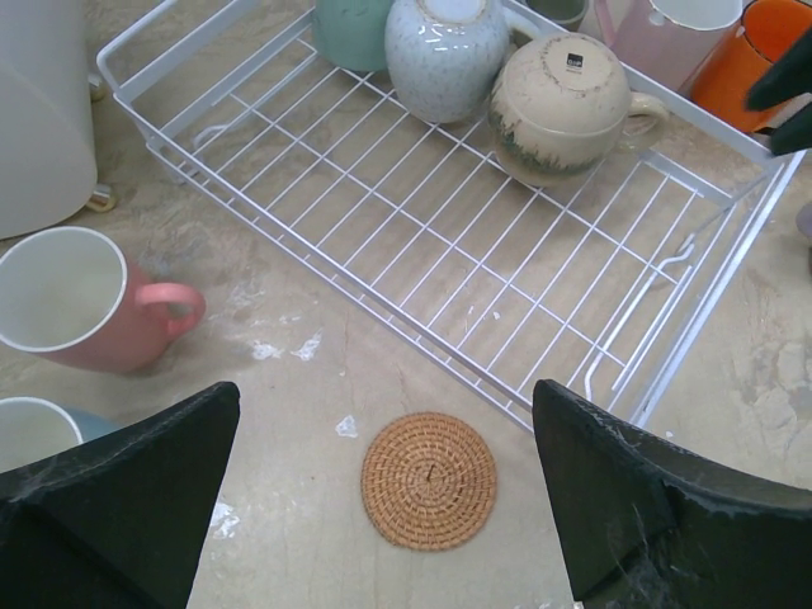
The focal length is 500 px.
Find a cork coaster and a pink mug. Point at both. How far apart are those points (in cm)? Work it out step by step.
Cork coaster: at (429, 468), depth ≈ 36.4 cm
Pink mug: at (80, 307), depth ≈ 35.6 cm
Gap across the image ≈ 28.1 cm
Depth gap = 36.4 − 35.6 = 0.8 cm
Straight-line distance = √(gap across the image² + depth gap²) = √(28.1² + 0.8²) = 28.1 cm
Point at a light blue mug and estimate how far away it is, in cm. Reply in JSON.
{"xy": [348, 26], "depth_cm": 40.4}
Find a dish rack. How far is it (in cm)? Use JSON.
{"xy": [585, 284], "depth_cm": 42.7}
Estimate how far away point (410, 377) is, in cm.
39.2
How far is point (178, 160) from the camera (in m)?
0.446
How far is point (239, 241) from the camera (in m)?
0.423
